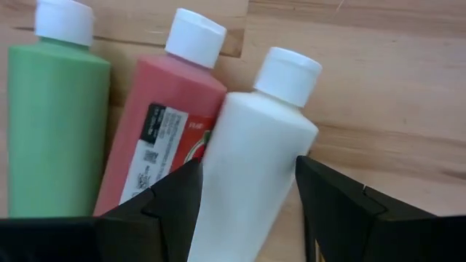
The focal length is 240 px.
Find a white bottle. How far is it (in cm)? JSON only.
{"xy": [250, 157], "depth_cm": 10.9}
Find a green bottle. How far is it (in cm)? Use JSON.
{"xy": [54, 116], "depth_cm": 12.7}
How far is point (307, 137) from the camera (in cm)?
11.1
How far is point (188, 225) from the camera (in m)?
0.083
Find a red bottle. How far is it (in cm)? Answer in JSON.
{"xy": [164, 119], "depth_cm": 11.2}
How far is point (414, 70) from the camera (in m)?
0.131
